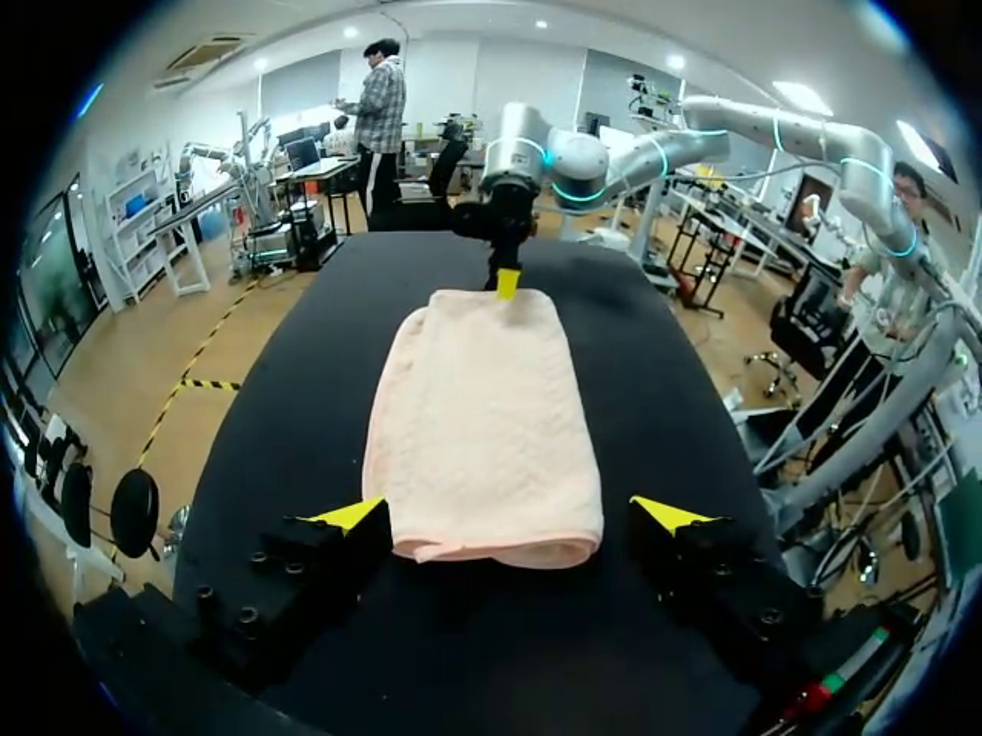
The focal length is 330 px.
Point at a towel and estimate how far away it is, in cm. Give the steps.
Location: (484, 414)
Edge pixels: (364, 461), (582, 408)
Size in pixels = sqrt((582 - 364)**2 + (461 - 408)**2) = 224 px
Real size ~ 21.5 cm
Distance from the camera = focal length * real size / size in pixels = 330 * 21.5 / 224 = 31.7 cm
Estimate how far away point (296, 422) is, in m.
0.306
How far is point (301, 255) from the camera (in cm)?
179.5
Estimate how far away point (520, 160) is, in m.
0.398
